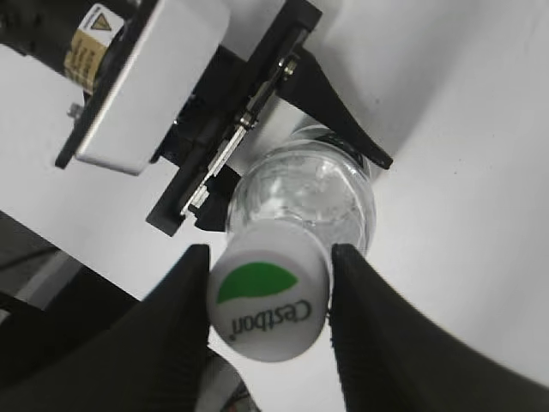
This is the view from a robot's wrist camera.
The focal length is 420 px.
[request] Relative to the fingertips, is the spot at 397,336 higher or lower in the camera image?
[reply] lower
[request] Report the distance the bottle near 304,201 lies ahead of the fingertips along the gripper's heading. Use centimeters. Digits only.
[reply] 2.6
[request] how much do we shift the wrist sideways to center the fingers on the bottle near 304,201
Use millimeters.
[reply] right: 11
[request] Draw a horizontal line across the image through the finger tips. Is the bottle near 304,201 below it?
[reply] no
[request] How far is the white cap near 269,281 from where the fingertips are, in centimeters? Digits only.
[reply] 2.4
